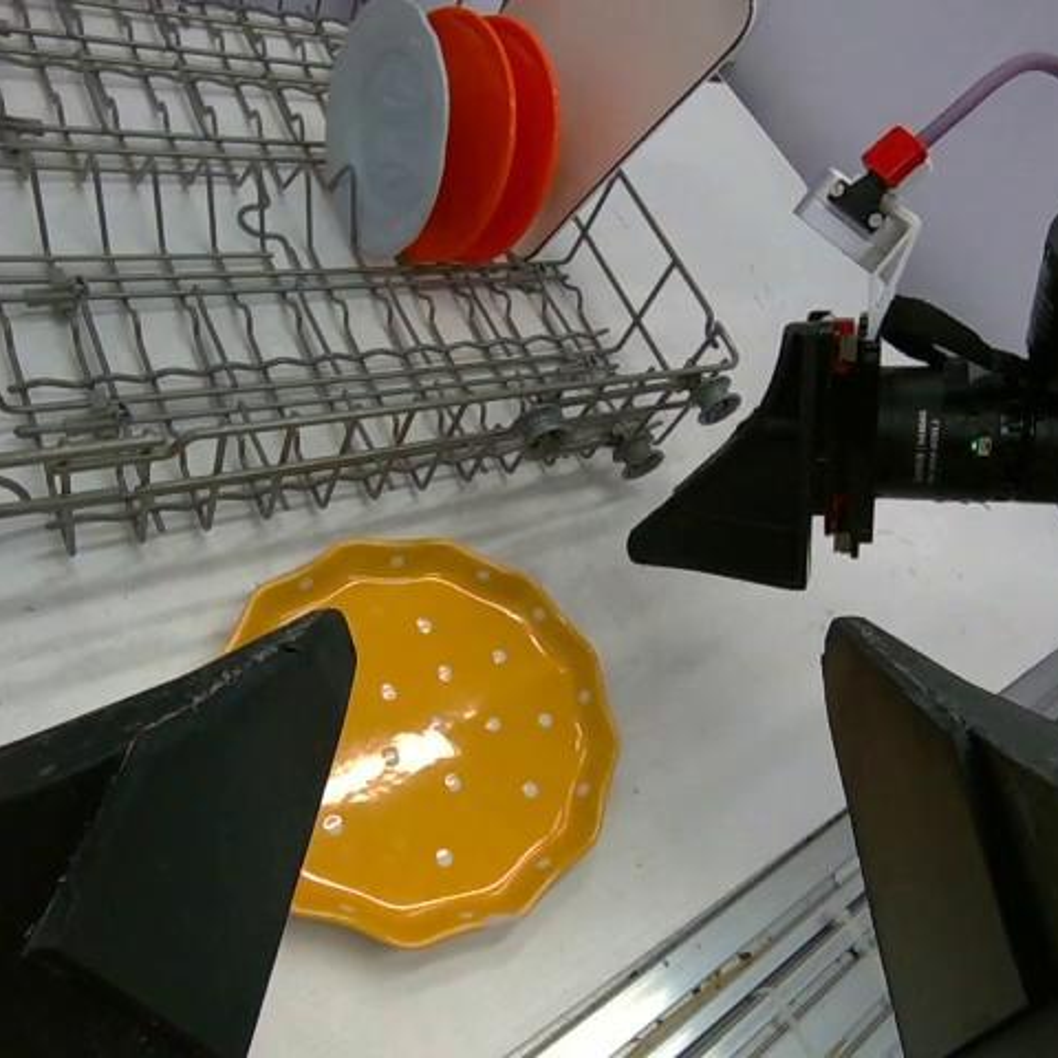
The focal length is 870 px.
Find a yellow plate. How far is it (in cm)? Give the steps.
Pixel: (477, 754)
Edge pixels: (384, 542), (481, 923)
Apparent size = sqrt((481 - 384)**2 + (923 - 542)**2) = 393 px
Real size ~ 18.9 cm
Depth = focal length * real size / apparent size = 870 * 18.9 / 393 = 41.8 cm
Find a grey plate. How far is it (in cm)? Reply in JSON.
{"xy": [389, 109], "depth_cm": 51.3}
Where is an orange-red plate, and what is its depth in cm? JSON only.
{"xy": [477, 65], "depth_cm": 49.8}
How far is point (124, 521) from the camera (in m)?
0.411
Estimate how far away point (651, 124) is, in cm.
51.5
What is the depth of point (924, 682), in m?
0.107
